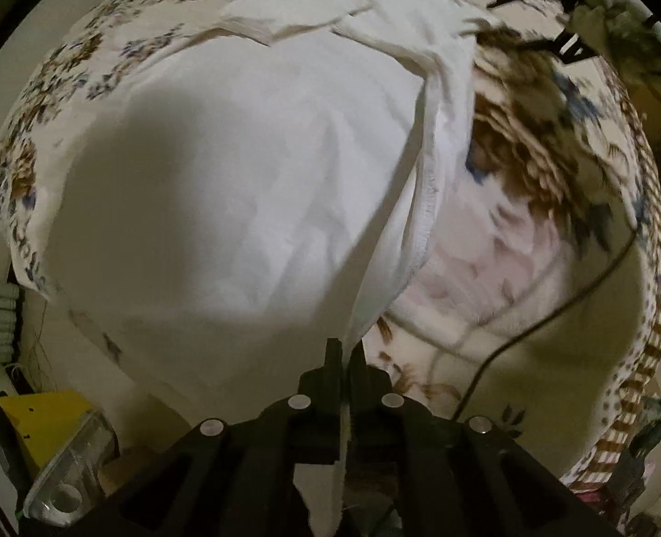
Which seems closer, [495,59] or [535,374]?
[535,374]

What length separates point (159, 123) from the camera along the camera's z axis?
0.538 ft

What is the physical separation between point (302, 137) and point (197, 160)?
0.07m

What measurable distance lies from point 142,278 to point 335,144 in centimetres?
14.7

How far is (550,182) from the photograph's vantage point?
17.7cm

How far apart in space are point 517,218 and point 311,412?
0.576 ft

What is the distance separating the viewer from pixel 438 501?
38 mm

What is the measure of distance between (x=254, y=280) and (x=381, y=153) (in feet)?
0.35

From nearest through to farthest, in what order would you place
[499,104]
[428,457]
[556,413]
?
[428,457] → [556,413] → [499,104]

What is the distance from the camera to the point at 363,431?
0.224 feet

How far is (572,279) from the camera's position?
16.2 cm

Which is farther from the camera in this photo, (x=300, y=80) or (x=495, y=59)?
(x=495, y=59)

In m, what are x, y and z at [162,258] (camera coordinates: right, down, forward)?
(-0.103, -0.006, 0.151)

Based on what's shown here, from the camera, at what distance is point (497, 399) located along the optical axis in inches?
5.93

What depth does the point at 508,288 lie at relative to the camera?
6.12 inches

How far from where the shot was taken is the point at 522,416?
147 millimetres

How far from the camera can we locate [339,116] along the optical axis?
6.38 inches

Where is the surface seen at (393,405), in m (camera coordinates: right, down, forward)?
(0.018, 0.040, 0.073)

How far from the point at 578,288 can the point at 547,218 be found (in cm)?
6.4

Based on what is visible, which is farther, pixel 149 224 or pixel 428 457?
pixel 149 224

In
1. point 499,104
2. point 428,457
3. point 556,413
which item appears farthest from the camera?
point 499,104

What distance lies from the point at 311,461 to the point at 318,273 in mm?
99

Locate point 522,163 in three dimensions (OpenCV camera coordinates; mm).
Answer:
(157, -88, 180)
